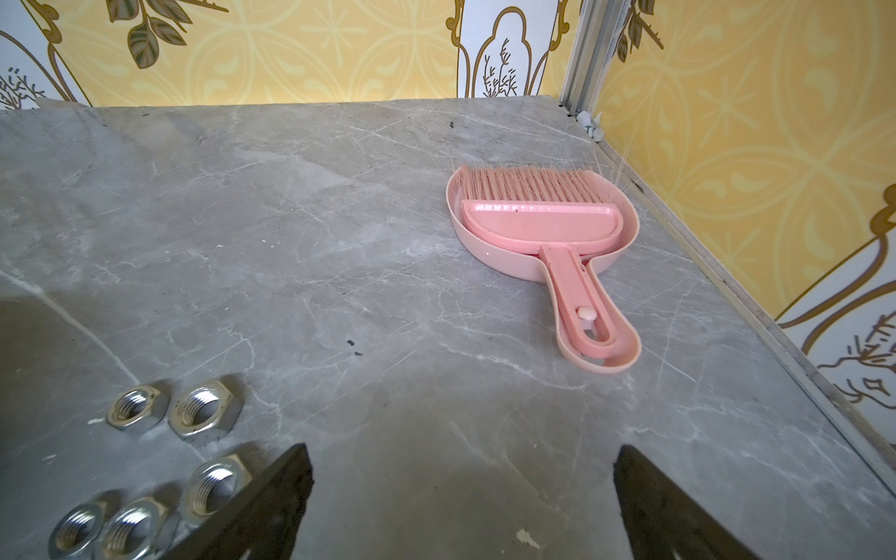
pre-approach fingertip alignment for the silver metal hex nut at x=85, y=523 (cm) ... left: 15, then down: 5
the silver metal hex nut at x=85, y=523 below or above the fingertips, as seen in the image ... below
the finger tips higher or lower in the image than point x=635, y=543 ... higher
